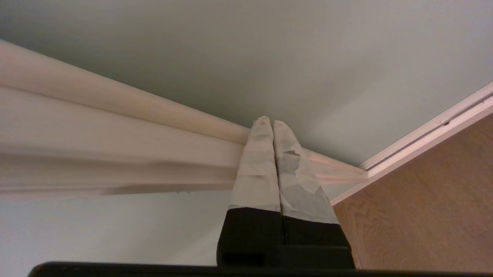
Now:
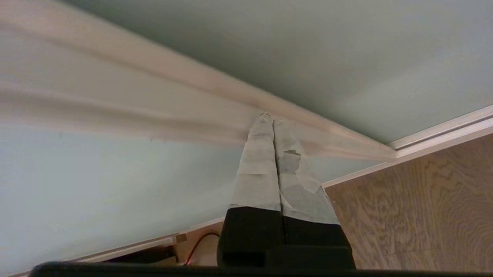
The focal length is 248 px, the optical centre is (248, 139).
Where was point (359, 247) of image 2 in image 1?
out of view
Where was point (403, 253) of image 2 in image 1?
out of view
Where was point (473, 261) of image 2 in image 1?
out of view
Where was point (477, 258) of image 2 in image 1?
out of view
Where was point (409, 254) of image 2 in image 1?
out of view
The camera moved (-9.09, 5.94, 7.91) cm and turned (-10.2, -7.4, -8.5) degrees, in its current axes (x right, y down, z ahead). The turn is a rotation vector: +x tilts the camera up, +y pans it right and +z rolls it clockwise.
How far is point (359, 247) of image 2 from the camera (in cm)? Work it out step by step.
Match in image 1: out of view, so can't triangulate
Depth by eye ≈ 75.4 cm
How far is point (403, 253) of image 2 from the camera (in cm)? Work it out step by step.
Match in image 1: out of view, so can't triangulate
Depth by eye ≈ 69.2 cm
